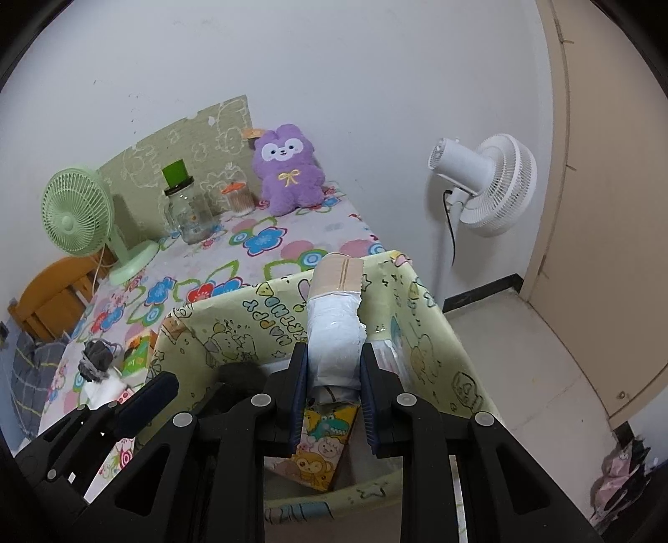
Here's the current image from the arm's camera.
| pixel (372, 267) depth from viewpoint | 189 mm |
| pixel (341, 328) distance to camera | 115 mm |
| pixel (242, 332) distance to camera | 200 mm |
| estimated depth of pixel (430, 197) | 728 mm |
